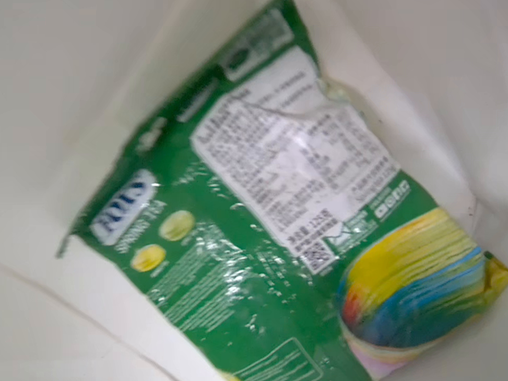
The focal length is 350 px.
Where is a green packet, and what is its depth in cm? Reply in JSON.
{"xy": [250, 245], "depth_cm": 14.4}
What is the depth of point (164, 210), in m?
0.146
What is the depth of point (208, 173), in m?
0.139
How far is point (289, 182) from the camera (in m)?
0.133
